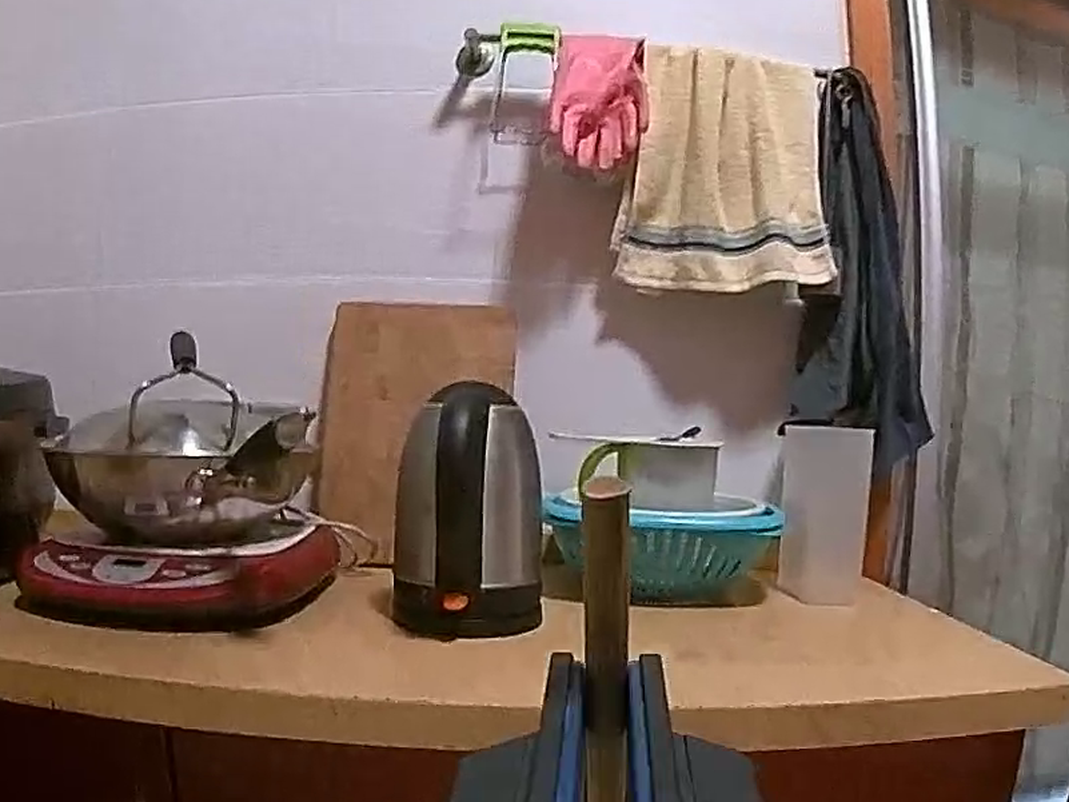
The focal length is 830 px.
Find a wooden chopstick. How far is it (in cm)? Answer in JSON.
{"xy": [599, 577], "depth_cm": 11.4}
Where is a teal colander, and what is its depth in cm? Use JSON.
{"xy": [661, 539], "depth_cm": 88.5}
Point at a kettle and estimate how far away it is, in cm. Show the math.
Pixel: (470, 503)
Opposite edges: (394, 511), (541, 511)
Apparent span = 541 - 394 = 147 px
Actual span ~ 14.1 cm
Distance from the camera = focal length * actual span / apparent span = 830 * 14.1 / 147 = 79.6 cm
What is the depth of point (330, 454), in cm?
107.3
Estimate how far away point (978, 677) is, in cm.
66.4
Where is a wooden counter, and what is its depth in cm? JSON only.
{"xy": [740, 670], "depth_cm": 68.8}
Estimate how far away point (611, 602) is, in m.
0.115
